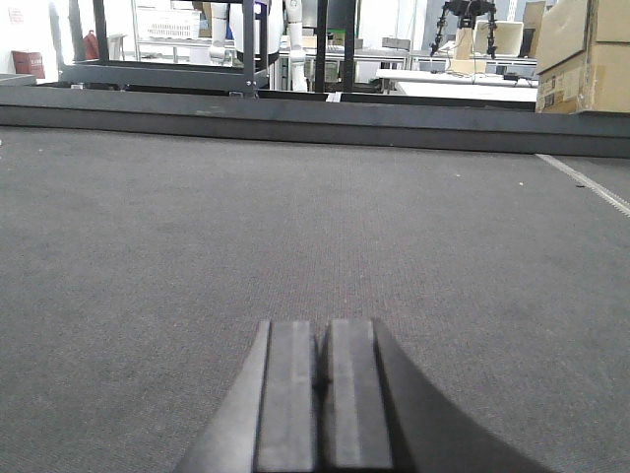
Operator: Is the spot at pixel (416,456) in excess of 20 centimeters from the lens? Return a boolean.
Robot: False
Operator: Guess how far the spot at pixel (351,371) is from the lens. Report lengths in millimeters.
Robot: 92 millimeters.
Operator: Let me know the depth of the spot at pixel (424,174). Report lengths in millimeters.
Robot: 777 millimeters.
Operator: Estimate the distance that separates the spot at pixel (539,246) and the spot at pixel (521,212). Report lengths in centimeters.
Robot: 10.8 centimeters.
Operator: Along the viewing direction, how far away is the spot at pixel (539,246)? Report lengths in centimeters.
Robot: 54.0 centimeters.
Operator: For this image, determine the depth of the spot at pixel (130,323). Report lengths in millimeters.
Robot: 380 millimeters.
